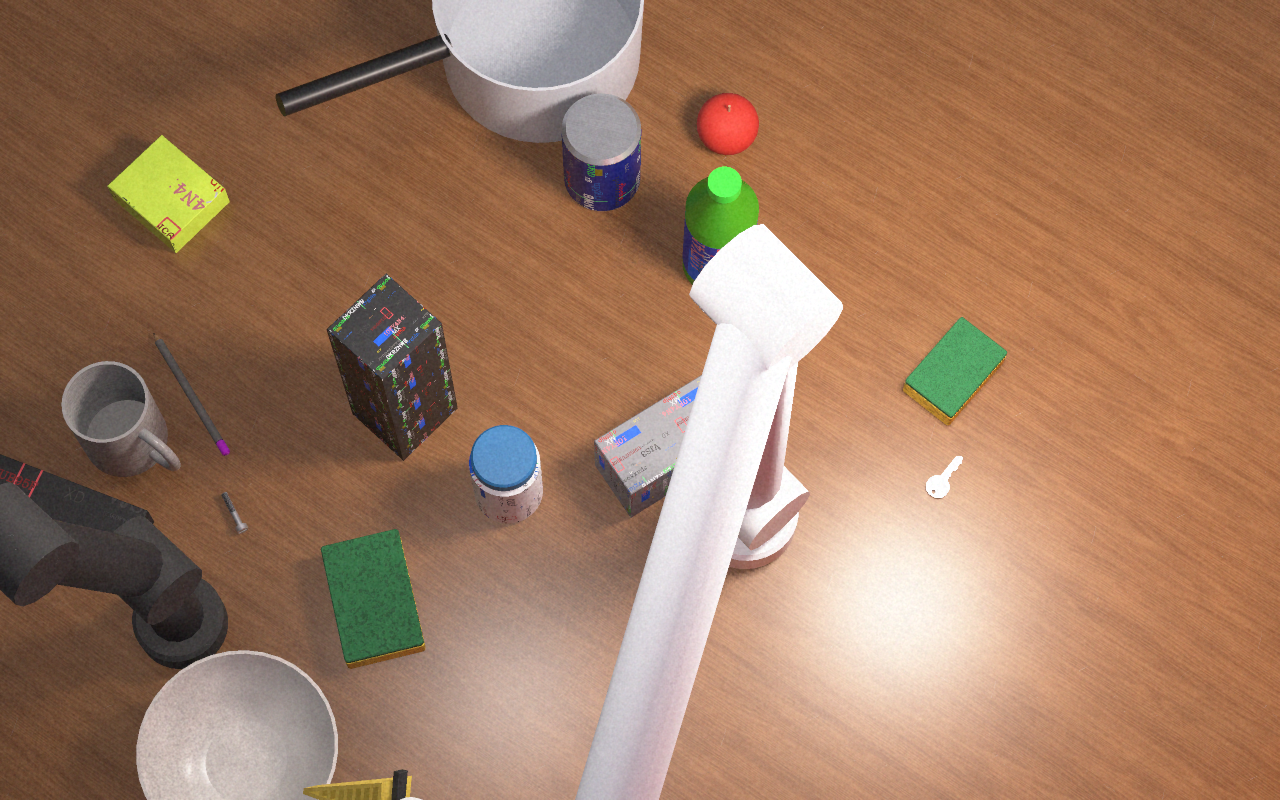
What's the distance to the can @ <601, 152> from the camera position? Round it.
Roughly 2.2 m from the viewpoint.
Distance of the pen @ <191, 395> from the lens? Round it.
The camera is 2.3 m from the pen @ <191, 395>.
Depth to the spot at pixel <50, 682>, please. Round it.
About 2.2 m.
